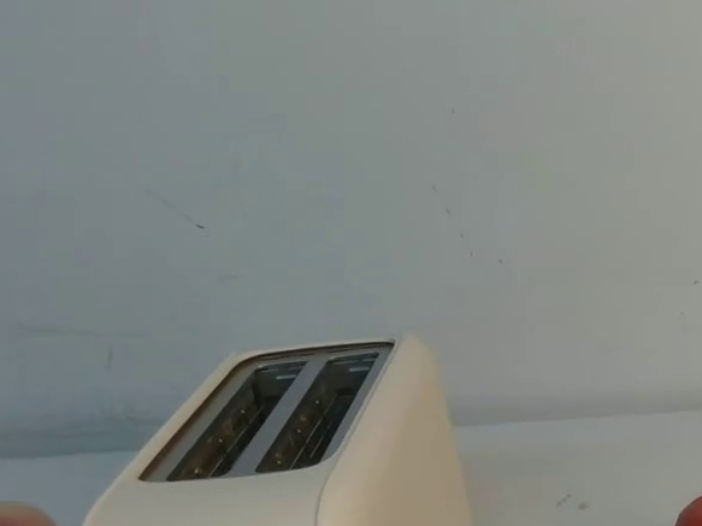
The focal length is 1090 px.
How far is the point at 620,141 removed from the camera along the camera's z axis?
0.757m

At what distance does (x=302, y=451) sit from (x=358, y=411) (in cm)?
3.3

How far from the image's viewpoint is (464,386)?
0.865m

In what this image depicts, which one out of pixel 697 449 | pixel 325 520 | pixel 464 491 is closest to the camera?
pixel 325 520

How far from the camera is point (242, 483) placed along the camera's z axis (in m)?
0.486

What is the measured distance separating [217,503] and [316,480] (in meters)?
0.041

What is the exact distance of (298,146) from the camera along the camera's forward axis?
2.720ft

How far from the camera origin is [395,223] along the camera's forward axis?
0.830 meters

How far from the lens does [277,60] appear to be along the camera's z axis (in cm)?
80.8

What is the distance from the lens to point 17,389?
980mm

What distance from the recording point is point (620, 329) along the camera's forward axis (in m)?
0.809

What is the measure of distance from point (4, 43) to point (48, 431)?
0.328m

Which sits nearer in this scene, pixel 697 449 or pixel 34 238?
pixel 697 449

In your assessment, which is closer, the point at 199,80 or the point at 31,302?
the point at 199,80

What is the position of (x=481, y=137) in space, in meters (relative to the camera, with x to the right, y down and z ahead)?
(0.093, -0.091, 0.786)

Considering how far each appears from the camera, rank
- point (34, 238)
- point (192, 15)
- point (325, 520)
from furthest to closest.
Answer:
point (34, 238), point (192, 15), point (325, 520)

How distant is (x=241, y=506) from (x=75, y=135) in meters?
0.481

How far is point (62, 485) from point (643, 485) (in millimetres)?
468

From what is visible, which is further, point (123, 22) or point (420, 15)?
point (123, 22)

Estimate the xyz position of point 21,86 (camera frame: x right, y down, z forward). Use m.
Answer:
(-0.243, -0.133, 0.875)

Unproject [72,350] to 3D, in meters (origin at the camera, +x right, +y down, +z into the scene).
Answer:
(-0.223, 0.071, 0.951)

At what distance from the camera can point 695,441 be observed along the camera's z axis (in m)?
0.766

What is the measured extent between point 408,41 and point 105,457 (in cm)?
43.6
